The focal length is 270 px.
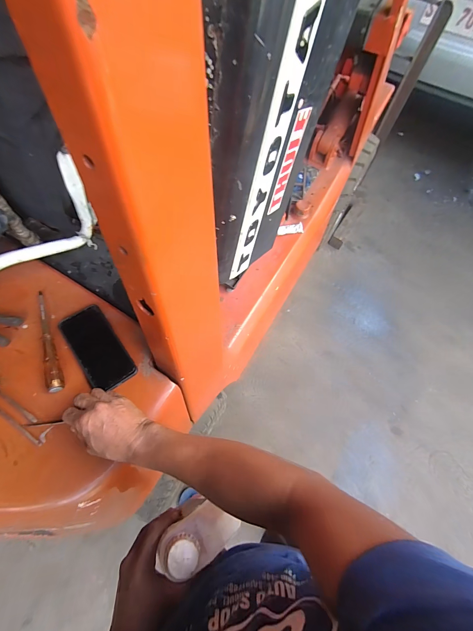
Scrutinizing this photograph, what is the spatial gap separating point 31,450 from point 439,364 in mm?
1693

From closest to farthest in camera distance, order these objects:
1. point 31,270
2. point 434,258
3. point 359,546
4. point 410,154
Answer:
point 359,546, point 31,270, point 434,258, point 410,154

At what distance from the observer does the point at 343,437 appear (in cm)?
129.2

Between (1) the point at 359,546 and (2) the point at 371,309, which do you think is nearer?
(1) the point at 359,546

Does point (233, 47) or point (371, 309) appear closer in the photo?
point (233, 47)

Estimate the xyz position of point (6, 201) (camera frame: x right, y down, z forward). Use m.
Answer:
(-0.375, -0.185, 0.446)

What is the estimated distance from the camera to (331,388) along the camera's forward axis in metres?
1.385

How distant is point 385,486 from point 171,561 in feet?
4.039

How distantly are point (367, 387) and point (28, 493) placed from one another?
137.0 centimetres

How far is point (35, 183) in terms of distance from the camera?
430mm

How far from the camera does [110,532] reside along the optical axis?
3.558 ft

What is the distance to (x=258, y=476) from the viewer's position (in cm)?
32.0

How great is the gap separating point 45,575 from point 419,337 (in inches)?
76.46

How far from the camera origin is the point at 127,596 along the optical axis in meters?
0.351

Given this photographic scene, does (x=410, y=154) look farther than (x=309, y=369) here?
Yes

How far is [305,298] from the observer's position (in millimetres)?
1575

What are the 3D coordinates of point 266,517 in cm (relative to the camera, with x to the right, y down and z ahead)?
(3.4, 22.8, 31.0)

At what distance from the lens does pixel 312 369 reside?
142.2 centimetres

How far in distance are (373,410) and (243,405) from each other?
2.078 ft

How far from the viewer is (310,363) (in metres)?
1.432

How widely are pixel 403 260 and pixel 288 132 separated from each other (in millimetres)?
1540

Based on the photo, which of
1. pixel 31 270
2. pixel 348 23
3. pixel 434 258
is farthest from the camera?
pixel 434 258

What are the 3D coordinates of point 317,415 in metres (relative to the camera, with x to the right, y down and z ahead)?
(0.397, 0.487, 1.335)
